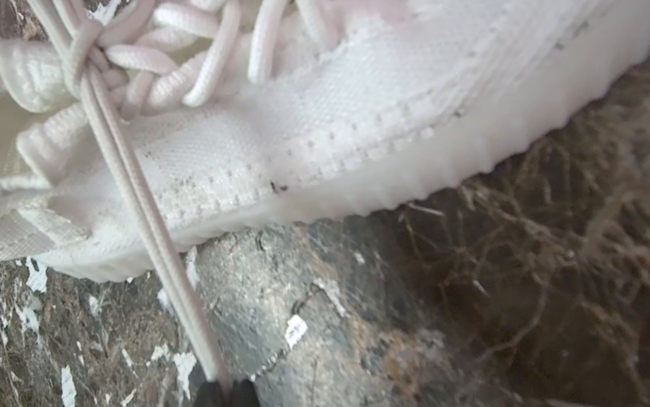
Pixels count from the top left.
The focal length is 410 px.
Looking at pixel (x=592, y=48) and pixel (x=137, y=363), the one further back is pixel (x=137, y=363).
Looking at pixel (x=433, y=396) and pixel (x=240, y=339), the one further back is pixel (x=240, y=339).
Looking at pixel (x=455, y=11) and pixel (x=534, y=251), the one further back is pixel (x=534, y=251).
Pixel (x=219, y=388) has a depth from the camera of 3 inches.
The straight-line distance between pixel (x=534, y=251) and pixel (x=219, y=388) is 3 inches.
